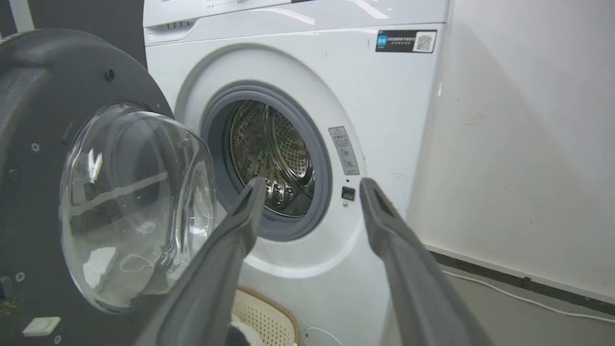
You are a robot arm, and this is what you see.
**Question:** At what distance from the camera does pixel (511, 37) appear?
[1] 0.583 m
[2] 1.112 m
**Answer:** [1] 0.583 m

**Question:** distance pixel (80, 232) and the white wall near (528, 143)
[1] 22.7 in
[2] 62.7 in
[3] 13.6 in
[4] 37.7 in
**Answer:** [4] 37.7 in

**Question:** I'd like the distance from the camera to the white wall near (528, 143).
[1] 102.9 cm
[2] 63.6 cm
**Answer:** [2] 63.6 cm

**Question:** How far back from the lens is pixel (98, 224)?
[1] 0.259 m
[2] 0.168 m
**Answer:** [1] 0.259 m

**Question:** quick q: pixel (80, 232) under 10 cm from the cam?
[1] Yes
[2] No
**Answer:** [2] No

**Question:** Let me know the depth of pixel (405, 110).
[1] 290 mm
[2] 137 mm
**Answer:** [1] 290 mm

